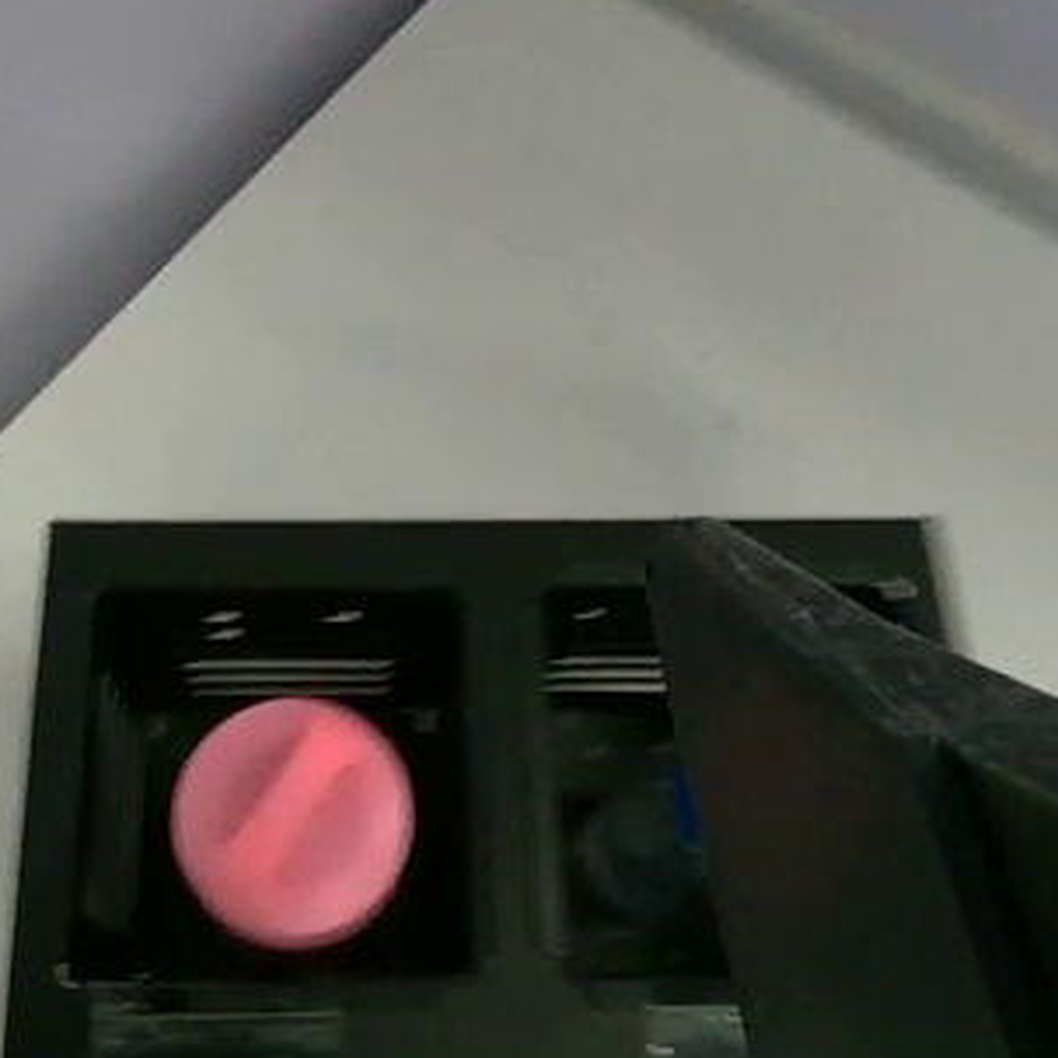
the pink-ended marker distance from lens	23.7 cm
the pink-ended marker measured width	4.3 cm
